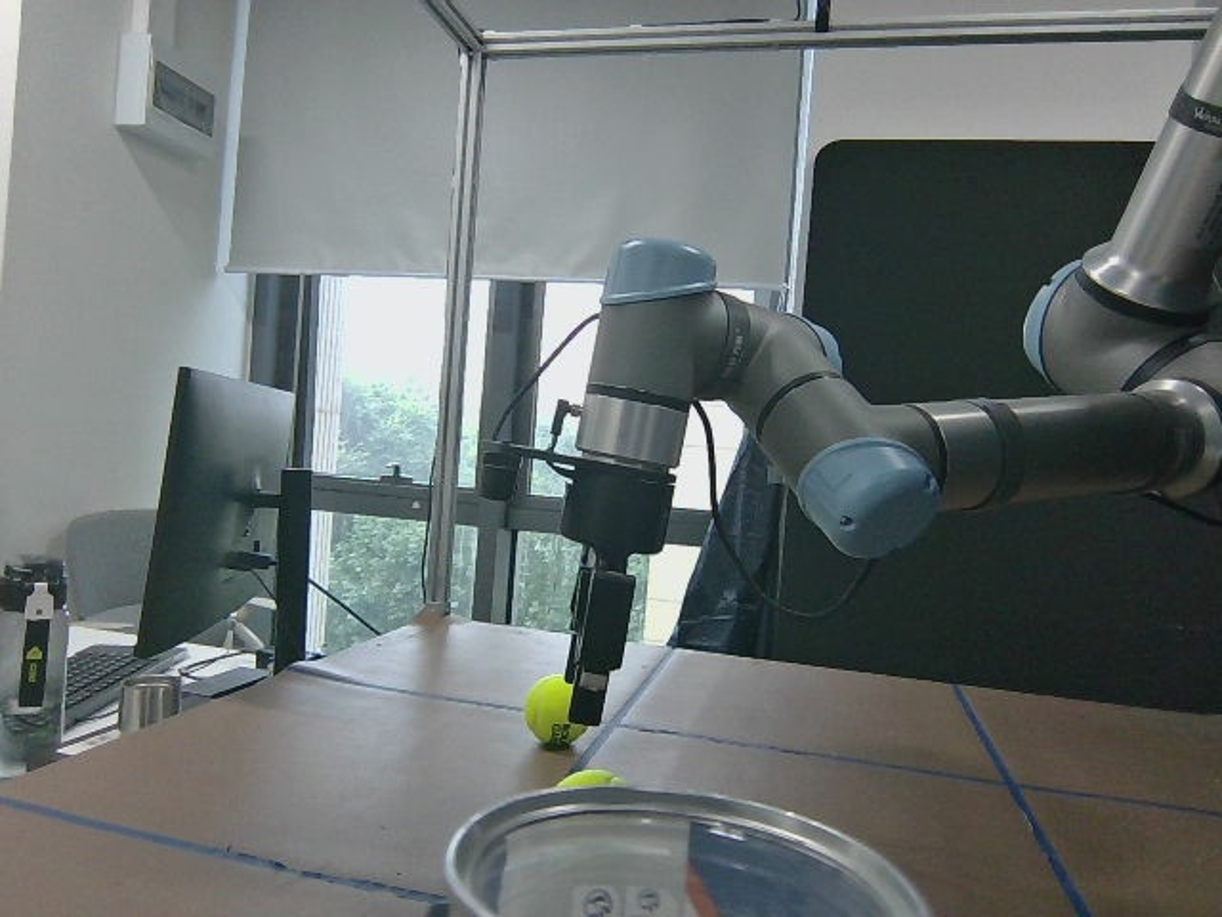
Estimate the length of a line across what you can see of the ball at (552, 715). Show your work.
Actual size ≈ 6.9 cm
Edge pixels: (540, 678), (563, 747)
Size in the image = sqrt((563 - 540)^2 + (747 - 678)^2) = 73 px
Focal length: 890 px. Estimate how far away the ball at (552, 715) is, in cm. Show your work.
Depth = focal length * actual size / size in the image = 890 * 6.9 / 73 = 84.1 cm
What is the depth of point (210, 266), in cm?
273.0
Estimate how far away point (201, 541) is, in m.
1.058
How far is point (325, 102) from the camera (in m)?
2.742
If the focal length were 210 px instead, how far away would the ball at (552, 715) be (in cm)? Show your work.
Depth = focal length * actual size / size in the image = 210 * 6.9 / 73 = 19.8 cm
